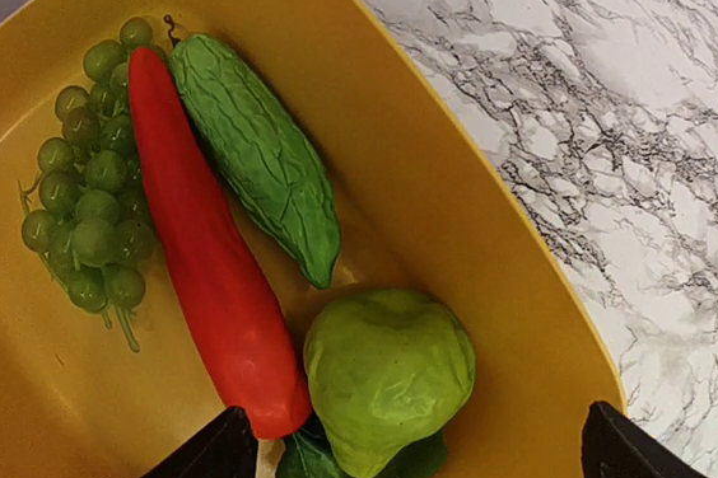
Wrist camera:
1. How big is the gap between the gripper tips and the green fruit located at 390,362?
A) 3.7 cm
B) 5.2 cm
B) 5.2 cm
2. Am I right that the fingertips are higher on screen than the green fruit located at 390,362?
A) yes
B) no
B) no
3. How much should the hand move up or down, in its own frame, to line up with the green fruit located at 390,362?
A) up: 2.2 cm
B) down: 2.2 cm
B) down: 2.2 cm
